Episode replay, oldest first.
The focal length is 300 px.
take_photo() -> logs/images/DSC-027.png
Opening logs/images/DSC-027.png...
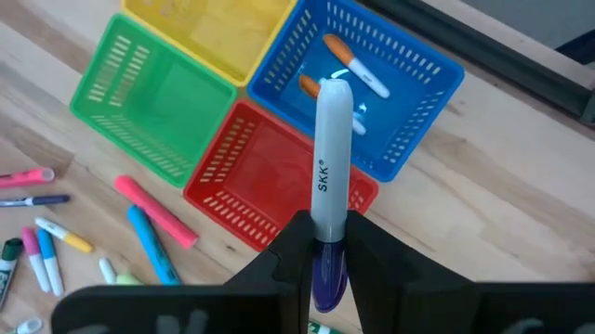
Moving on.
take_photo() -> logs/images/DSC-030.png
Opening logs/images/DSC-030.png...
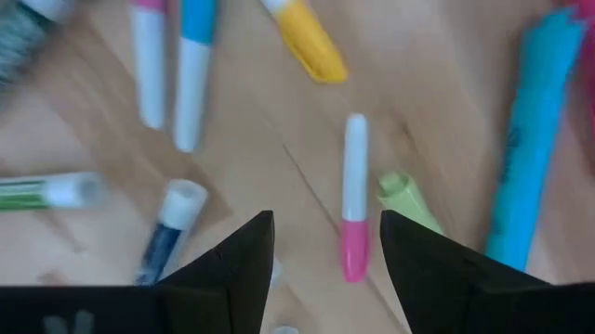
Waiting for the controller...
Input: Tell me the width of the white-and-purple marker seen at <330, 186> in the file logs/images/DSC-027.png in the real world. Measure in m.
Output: 0.011 m
